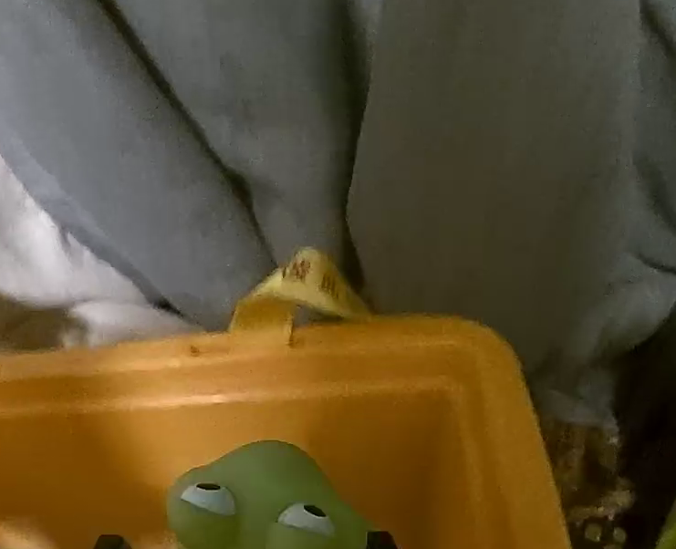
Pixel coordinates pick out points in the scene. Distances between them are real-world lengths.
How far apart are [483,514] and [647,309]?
8.41 inches

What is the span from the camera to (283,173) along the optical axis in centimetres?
23.2

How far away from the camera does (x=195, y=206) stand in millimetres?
230

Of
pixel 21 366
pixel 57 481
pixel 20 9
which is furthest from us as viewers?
pixel 57 481

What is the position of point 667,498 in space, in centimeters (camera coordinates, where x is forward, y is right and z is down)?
(24.9, 18.3, 10.6)

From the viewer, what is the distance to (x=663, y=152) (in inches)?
9.92

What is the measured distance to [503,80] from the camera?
0.157 m

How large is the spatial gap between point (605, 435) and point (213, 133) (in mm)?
257

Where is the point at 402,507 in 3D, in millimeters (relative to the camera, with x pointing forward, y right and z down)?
(217, 29, 94)

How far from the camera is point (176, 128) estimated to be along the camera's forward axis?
209mm

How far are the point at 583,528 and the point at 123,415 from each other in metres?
0.240

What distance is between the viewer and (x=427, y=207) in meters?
0.201

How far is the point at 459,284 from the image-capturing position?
0.720 feet

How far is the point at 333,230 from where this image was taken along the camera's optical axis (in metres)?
0.250

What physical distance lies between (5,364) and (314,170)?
0.146 meters

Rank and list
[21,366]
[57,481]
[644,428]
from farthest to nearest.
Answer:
[644,428] > [57,481] > [21,366]

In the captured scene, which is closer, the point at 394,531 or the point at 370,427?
the point at 370,427

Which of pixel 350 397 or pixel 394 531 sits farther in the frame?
pixel 394 531

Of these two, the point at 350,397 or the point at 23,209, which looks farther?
the point at 23,209

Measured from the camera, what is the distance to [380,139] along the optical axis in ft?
0.622

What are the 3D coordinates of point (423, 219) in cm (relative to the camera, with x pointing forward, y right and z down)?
(20.5, 3.1, -2.1)

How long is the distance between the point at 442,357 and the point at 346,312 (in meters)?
0.035

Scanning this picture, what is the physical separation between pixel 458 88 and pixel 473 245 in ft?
0.214
